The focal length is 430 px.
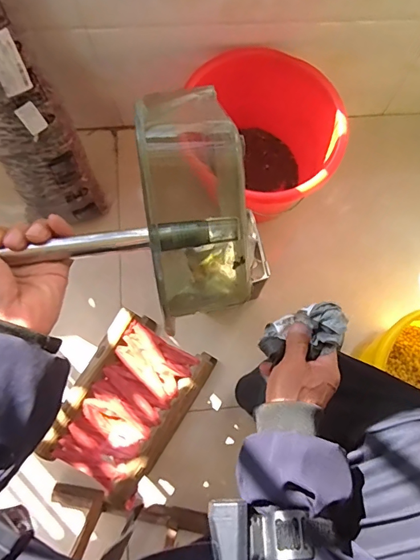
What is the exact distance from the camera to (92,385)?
67.7 cm

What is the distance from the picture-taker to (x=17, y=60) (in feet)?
1.993

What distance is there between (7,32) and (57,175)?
0.792 ft

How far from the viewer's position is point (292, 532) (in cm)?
35.4

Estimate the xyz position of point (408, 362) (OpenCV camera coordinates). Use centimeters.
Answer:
(36.6, 15.1, 76.7)

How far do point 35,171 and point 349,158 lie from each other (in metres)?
0.658

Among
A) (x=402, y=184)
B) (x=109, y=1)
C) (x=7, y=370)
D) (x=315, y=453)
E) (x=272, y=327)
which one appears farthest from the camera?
(x=402, y=184)

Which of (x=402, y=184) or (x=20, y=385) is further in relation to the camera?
(x=402, y=184)

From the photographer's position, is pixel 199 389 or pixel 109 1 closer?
pixel 109 1

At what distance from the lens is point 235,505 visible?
1.240ft

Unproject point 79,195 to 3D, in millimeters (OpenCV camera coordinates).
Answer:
(-246, -162, 837)

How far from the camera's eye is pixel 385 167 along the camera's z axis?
0.953 metres

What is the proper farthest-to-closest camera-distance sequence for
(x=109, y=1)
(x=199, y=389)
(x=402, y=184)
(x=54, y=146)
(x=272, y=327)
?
1. (x=402, y=184)
2. (x=199, y=389)
3. (x=54, y=146)
4. (x=109, y=1)
5. (x=272, y=327)

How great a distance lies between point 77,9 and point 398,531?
0.774m

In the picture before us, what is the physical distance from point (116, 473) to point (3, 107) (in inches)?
22.38

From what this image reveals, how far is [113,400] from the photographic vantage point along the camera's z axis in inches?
26.81

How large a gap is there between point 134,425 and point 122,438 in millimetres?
26

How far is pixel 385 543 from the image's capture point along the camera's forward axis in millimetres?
368

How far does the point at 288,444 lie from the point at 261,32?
0.654m

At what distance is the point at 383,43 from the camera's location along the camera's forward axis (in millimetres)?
731

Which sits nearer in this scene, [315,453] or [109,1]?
[315,453]

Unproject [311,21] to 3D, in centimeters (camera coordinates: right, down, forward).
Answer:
(16.7, -42.4, 68.2)

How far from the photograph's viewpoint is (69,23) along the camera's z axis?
0.668m
